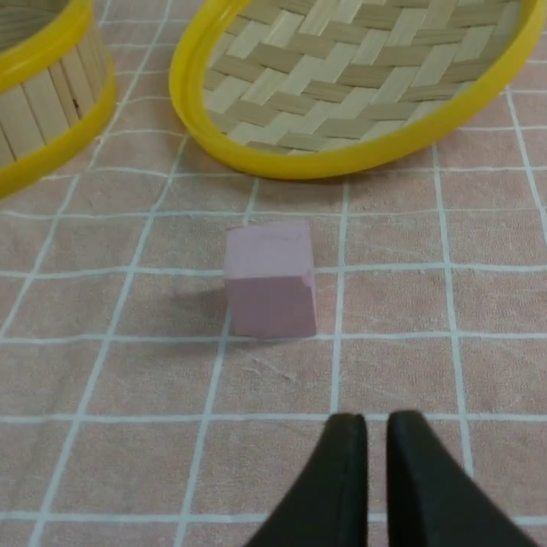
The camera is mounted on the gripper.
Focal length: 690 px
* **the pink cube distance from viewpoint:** 26.7 cm
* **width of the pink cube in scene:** 3.4 cm
